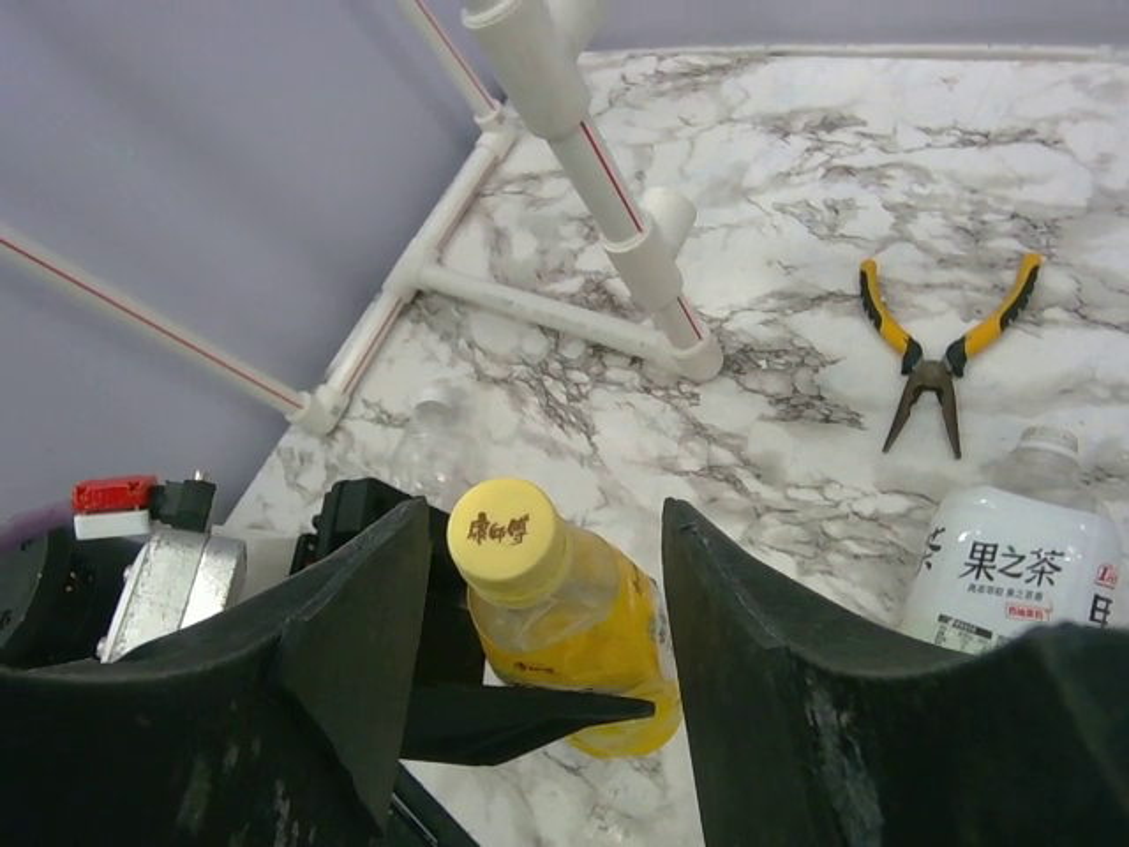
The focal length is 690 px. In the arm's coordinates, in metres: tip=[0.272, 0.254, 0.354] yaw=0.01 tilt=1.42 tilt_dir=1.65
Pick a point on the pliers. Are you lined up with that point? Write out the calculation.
Pliers: at (930, 374)
Where the gripper would land if lowered vertically: (818, 717)
Gap right in the picture ≈ 0.112 m
Gap up in the picture ≈ 0.200 m
Picture right, in the arm's axes = (cos(yaw), sin(yaw)) = (cos(0.01), sin(0.01)) = (1.000, 0.010)
Picture up, in the arm's axes = (-sin(yaw), cos(yaw)) = (-0.010, 1.000)
Move = gap right × picture right + gap up × picture up = 0.112 × (1.000, 0.010) + 0.200 × (-0.010, 1.000) = (0.110, 0.201) m
New position = tip + move = (0.272, 0.254) + (0.110, 0.201) = (0.382, 0.455) m
Length of the move = √(0.110² + 0.201²) = 0.229 m
Lined up (within 0.02 m)? 0.229 ≥ 0.02, so no
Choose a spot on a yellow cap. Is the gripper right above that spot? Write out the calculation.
Yellow cap: at (507, 537)
Where the gripper would land if lowered vertically: (818, 717)
Gap right in the picture ≈ -0.022 m
Gap up in the picture ≈ 0.007 m
Picture right, in the arm's axes = (cos(yaw), sin(yaw)) = (cos(0.01), sin(0.01)) = (1.000, 0.010)
Picture up, in the arm's axes = (-sin(yaw), cos(yaw)) = (-0.010, 1.000)
Move = gap right × picture right + gap up × picture up = -0.022 × (1.000, 0.010) + 0.007 × (-0.010, 1.000) = (-0.022, 0.007) m
New position = tip + move = (0.272, 0.254) + (-0.022, 0.007) = (0.250, 0.261) m
Length of the move = √((-0.022)² + 0.007²) = 0.023 m
Lined up (within 0.02 m)? 0.023 ≥ 0.02, so no
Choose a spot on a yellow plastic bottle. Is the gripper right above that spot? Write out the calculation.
Yellow plastic bottle: at (570, 618)
Where the gripper would land if lowered vertically: (818, 717)
Gap right in the picture ≈ -0.027 m
Gap up in the picture ≈ -0.002 m
Picture right, in the arm's axes = (cos(yaw), sin(yaw)) = (cos(0.01), sin(0.01)) = (1.000, 0.010)
Picture up, in the arm's axes = (-sin(yaw), cos(yaw)) = (-0.010, 1.000)
Move = gap right × picture right + gap up × picture up = -0.027 × (1.000, 0.010) + (-0.002) × (-0.010, 1.000) = (-0.027, -0.002) m
New position = tip + move = (0.272, 0.254) + (-0.027, -0.002) = (0.245, 0.252) m
Length of the move = √((-0.027)² + (-0.002)²) = 0.027 m
Lined up (within 0.02 m)? 0.027 ≥ 0.02, so no
